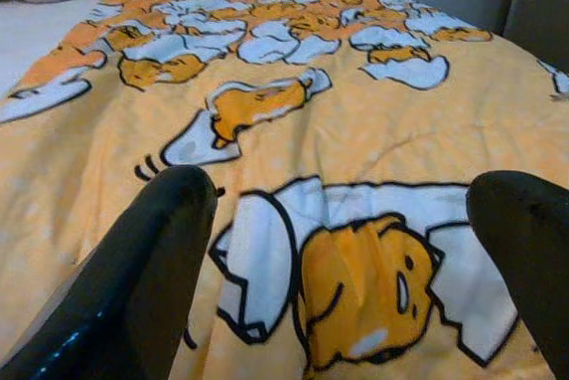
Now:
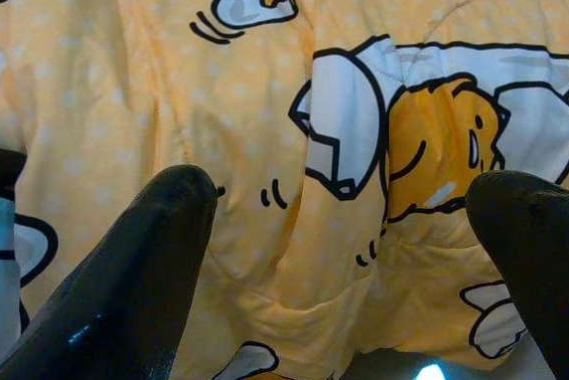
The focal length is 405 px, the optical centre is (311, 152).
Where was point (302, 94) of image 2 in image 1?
[224, 232]
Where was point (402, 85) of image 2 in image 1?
[320, 225]
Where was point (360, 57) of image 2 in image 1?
[279, 198]
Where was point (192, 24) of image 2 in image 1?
[137, 167]
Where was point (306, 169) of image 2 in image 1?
[218, 309]
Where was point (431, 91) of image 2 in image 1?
[354, 230]
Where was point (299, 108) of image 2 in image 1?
[219, 247]
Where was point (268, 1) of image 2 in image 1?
[220, 143]
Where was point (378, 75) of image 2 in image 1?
[294, 215]
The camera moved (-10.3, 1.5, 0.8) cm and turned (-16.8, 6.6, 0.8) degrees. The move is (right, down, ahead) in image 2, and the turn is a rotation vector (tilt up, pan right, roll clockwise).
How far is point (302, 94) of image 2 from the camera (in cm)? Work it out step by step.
Same point in image 1: (224, 232)
Lens distortion: small
Without the rotation = (224, 232) rotated by (16.8, -6.6, -0.8) degrees = (175, 114)
Shift in x = 175 - 302 = -127 px
Pixels from centre = 175 - 311 = -136 px
Depth = (focal length · move right - pixels from centre · move ahead) / shift = (405 · (-10.3) - (-136) · 0.8) / (-127) = (-4171.5 - (-108.8)) / (-127) = -4062.7 / (-127) = 32.0 cm
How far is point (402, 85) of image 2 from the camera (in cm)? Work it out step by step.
Same point in image 1: (320, 225)
Lens distortion: small
Without the rotation = (320, 225) rotated by (16.8, -6.6, -0.8) degrees = (273, 105)
Shift in x = 273 - 402 = -129 px
Pixels from centre = 273 - 311 = -38 px
Depth = (focal length · move right - pixels from centre · move ahead) / shift = (405 · (-10.3) - (-38) · 0.8) / (-129) = (-4171.5 - (-30.4)) / (-129) = -4141.1 / (-129) = 32.1 cm
